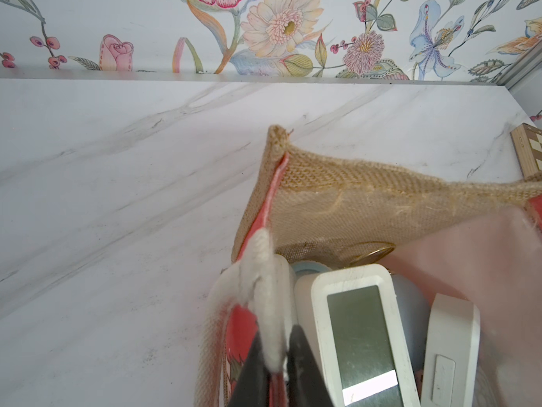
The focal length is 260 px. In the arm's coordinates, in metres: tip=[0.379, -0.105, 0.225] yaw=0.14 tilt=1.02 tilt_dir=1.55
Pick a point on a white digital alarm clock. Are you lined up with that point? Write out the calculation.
White digital alarm clock: pixel (345, 302)
Spot straight below the gripper: (232, 353)
Gap right in the picture ≈ 0.067 m
Gap up in the picture ≈ 0.027 m
Picture right, in the arm's axes = (cos(yaw), sin(yaw)) = (cos(0.14), sin(0.14)) = (0.990, 0.140)
Picture up, in the arm's axes = (-sin(yaw), cos(yaw)) = (-0.140, 0.990)
Move = gap right × picture right + gap up × picture up = 0.067 × (0.990, 0.140) + 0.027 × (-0.140, 0.990) = (0.063, 0.036) m
New position = tip + move = (0.379, -0.105) + (0.063, 0.036) = (0.442, -0.069) m
Distance to move = √(0.063² + 0.036²) = 0.073 m
Lined up (within 0.02 m)? 0.073 ≥ 0.02, so no
